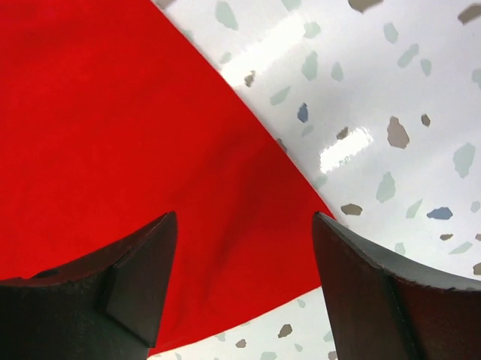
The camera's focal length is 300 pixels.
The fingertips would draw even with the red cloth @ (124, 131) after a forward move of 0.07 metres.
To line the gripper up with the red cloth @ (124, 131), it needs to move 0.08 metres left.
